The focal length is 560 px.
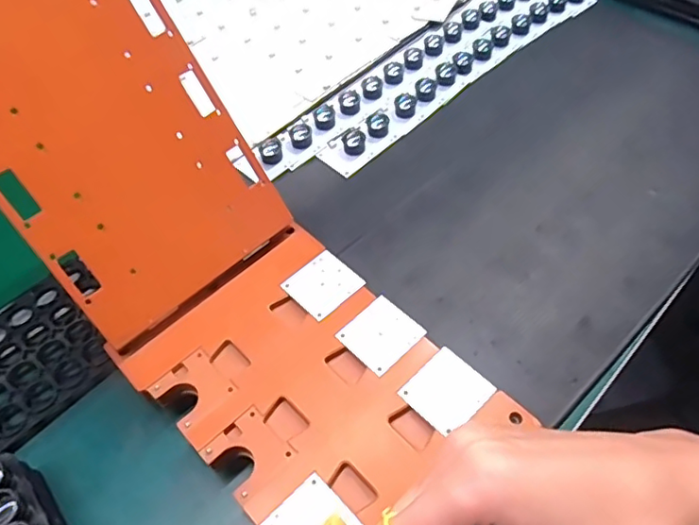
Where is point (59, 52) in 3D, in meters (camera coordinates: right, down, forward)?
(-0.183, -0.132, 0.354)

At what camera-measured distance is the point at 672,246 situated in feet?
1.505

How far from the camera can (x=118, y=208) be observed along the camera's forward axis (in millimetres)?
377

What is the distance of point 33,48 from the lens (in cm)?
34.6

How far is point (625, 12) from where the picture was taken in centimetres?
66.2

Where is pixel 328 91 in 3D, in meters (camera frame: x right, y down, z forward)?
(-0.023, -0.182, 0.595)

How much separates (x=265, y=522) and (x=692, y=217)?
41.7 cm

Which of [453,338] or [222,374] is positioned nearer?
[222,374]

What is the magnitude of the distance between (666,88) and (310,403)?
1.682 ft

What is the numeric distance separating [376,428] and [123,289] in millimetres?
192

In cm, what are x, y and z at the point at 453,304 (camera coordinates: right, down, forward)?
(8.1, 3.2, 43.4)

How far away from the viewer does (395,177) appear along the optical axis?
1.680 ft

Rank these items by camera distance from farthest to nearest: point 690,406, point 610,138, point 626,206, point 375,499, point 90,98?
point 690,406 → point 610,138 → point 626,206 → point 90,98 → point 375,499

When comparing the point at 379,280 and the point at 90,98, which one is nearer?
the point at 90,98

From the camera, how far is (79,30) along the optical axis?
35.9 cm

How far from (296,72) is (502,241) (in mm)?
307

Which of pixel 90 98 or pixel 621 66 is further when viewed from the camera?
pixel 621 66

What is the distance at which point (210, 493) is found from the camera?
1.209 ft

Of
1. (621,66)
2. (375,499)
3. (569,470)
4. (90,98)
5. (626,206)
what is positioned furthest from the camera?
(621,66)

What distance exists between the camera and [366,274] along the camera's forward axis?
44.8cm

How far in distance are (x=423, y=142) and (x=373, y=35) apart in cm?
18.2

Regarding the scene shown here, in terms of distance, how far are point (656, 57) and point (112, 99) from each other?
1.890ft

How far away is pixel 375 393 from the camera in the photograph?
0.366m
